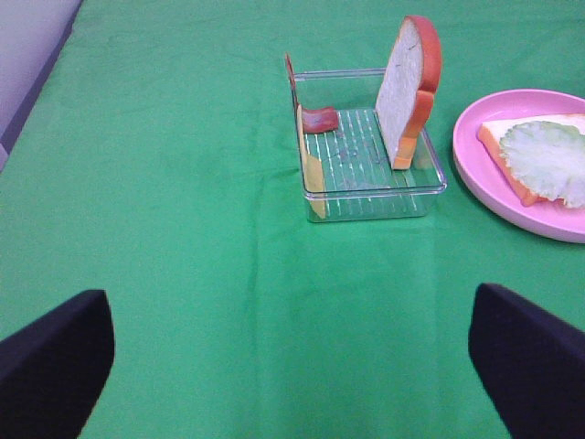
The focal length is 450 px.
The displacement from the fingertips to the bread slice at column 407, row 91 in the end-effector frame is 4.7 inches right, 0.5 inches up and 13.6 inches forward.
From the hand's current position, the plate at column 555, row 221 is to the right.
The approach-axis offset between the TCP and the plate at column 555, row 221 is 11.6 inches.
